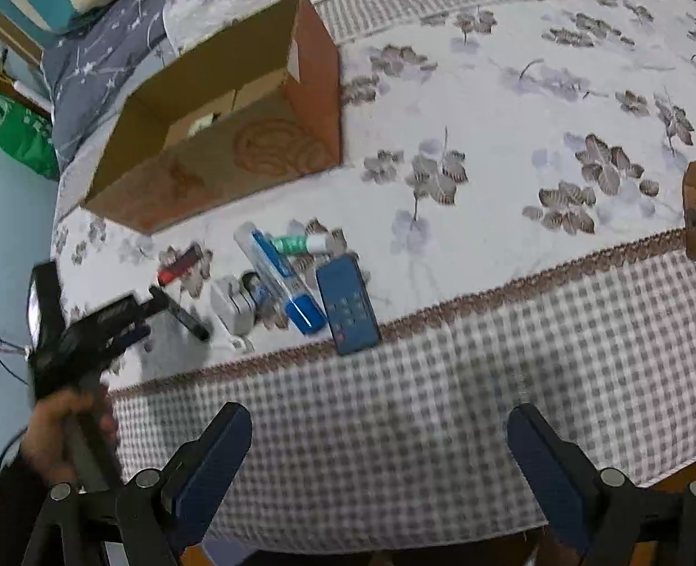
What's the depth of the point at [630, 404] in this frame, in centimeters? About 19.2 centimeters.
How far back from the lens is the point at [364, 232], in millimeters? About 325 millimeters.
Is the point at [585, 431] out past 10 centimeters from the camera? Yes.
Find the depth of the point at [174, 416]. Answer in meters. About 0.355 meters.
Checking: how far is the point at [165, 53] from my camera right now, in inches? About 23.3 inches.
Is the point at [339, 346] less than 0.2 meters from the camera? No.
